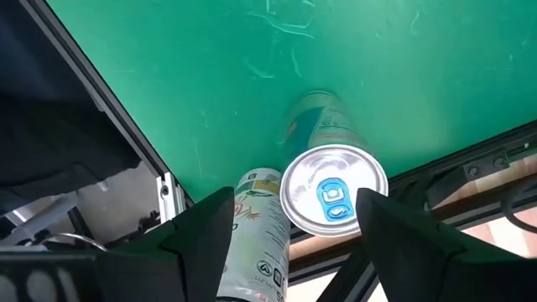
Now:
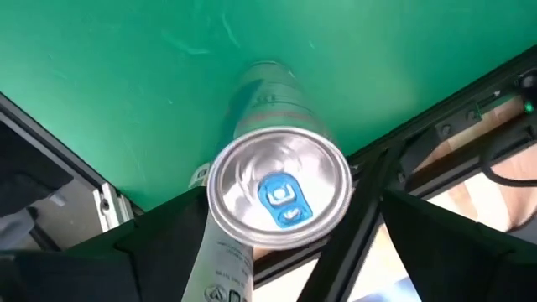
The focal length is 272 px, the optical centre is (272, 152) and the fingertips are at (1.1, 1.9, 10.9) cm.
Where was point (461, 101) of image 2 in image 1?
[492, 148]
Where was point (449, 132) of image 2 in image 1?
[476, 174]
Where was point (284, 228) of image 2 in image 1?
[330, 222]
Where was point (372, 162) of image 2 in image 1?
[400, 190]
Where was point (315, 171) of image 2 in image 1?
[360, 180]
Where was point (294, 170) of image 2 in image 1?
[346, 178]
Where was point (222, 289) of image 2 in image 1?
[269, 266]
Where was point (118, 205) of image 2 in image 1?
[175, 193]
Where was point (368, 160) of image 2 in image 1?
[397, 188]
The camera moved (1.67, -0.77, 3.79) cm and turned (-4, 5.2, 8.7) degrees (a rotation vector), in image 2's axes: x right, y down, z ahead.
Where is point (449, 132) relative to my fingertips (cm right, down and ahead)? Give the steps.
Match in image 1: (476, 174)
Lens distortion: small, but the point shifts too little to triangulate reliably
Depth ~ 21.2 cm
Right of the camera ~ 14.0 cm
Down from the camera ~ -1.6 cm
From the fingertips = (right, down, depth) - fingertips = (14.0, -1.6, 21.2) - (1.1, 1.9, 10.9) = (12.9, -3.5, 10.3) cm
Between the fingers? no
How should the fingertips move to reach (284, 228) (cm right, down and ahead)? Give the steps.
Match in image 1: (330, 222)
Lens distortion: small
Without the rotation = (330, 222) rotated by (4, -5.2, -8.7) degrees = (312, 194)
Shift in y = 194 - 228 = -34 px
Pixels from centre = 194 - 152 = 42 px
Depth = (focal length * move down - pixels from centre * move ahead) / shift = (272 * (-0.77) - 42 * 3.79) / (-34) = (-209.44 - 159.18) / (-34) = -368.62 / (-34) = 10.8 cm
Right of the camera = (x - centre x) * depth / focal length = (284 - 272) * 10.8 / 272 = 0.5 cm
Down from the camera = (y - centre y) * depth / focal length = (228 - 152) * 10.8 / 272 = 3.0 cm
From the fingertips = (right, down, depth) - fingertips = (0.5, 3.0, 10.8) - (1.1, 1.9, 10.9) = (-0.6, 1.1, -0.1) cm
Between the fingers? maybe
